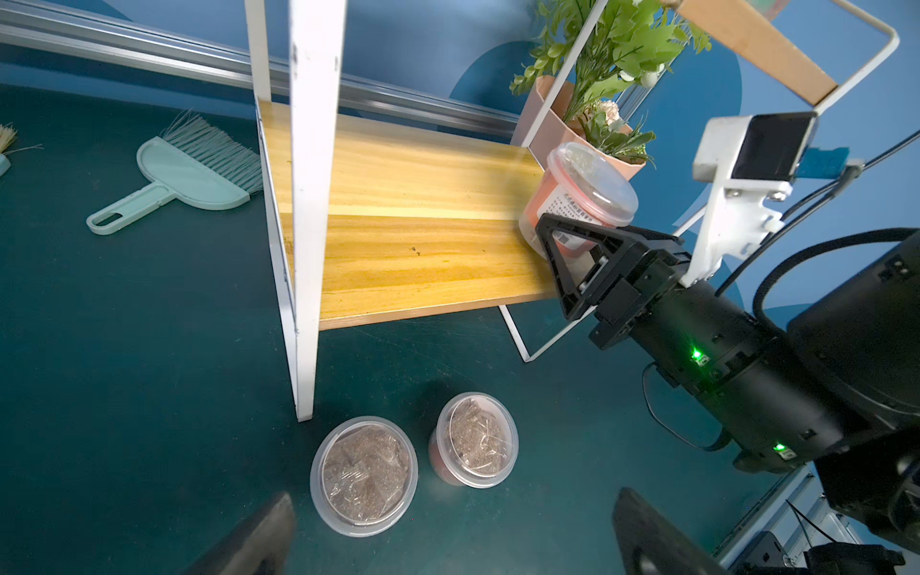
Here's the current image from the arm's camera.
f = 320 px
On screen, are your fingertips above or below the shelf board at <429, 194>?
Below
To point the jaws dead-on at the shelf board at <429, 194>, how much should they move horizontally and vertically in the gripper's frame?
2.0 cm left and 4.6 cm up
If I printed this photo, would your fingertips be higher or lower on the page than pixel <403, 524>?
Higher
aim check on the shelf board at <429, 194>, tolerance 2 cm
No
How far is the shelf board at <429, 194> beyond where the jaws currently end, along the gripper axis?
22.1 cm
